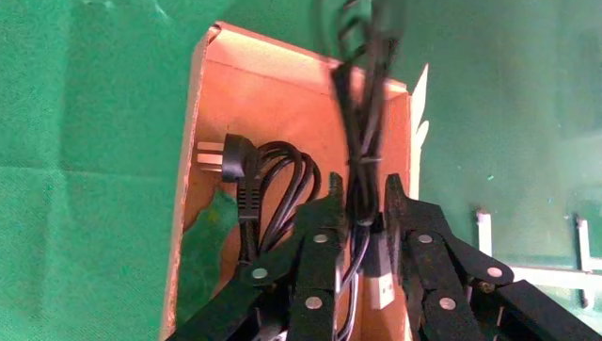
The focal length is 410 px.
At what distance from the camera does pixel (x=222, y=181) appear? Round it. Reply in plain English.

About 12 inches.

Camera-to-pixel (x=425, y=231) range? Round it. Reply in plain English.

4 inches from the camera.

Taking depth into account, what's the distance between pixel (x=425, y=231) and pixel (x=99, y=280)? Round it. Reply in plain English.

My estimate is 9 inches.

Give the 3D distance separating pixel (x=249, y=313) and pixel (x=2, y=161). Round it. Reply in plain English.

Roughly 9 inches in a straight line.

So which is further, pixel (x=249, y=313) or pixel (x=99, y=280)? Reply in plain English.

The more distant is pixel (x=99, y=280).

Tell me how far into the scene pixel (x=528, y=296) sits, measured from the camera. Round it. Reply in plain English.

That's 3 inches.

What's the length of the vector from pixel (x=528, y=296) to pixel (x=68, y=132)? Round it. Reply in plain English.

The distance is about 11 inches.

Find the distance between pixel (x=2, y=161) and the camera. Round it. Reply in plain English.

That's 10 inches.

